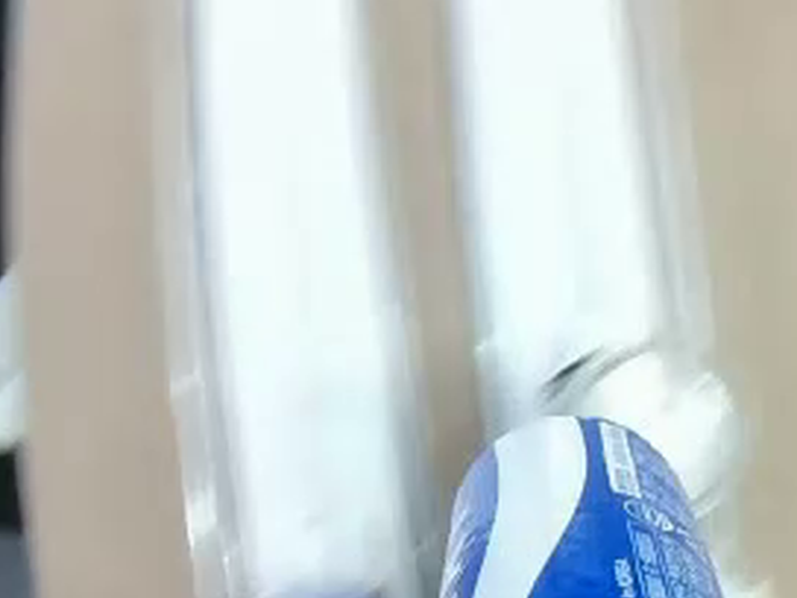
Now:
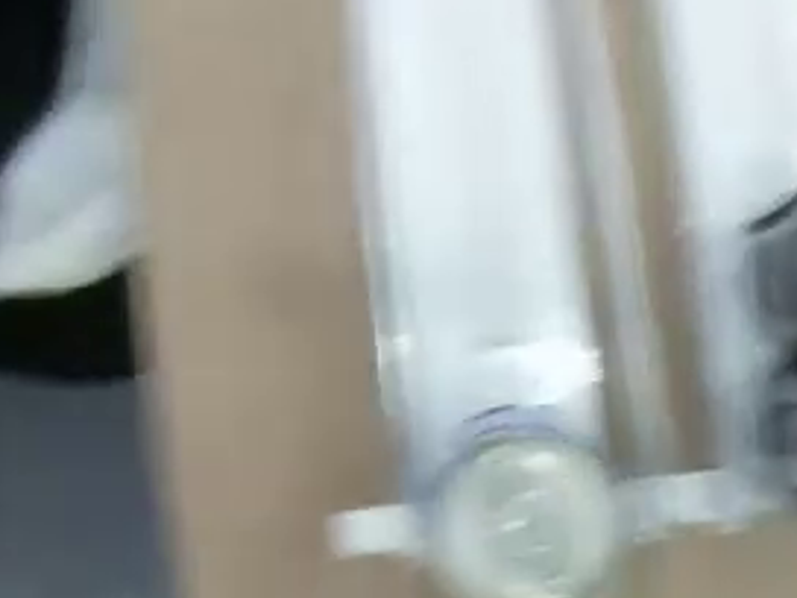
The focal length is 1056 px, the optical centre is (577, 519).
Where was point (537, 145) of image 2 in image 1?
[348, 333]
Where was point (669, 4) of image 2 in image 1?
[464, 193]
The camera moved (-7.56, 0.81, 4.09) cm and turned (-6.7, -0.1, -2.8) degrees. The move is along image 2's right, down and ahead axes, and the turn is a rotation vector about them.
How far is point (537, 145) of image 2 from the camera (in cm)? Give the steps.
Same point in image 1: (348, 333)
Lens distortion: too large to triangulate
Estimated depth ≈ 38.2 cm
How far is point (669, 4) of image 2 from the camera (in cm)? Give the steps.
Same point in image 1: (464, 193)
Lens distortion: too large to triangulate
Estimated depth ≈ 38.0 cm
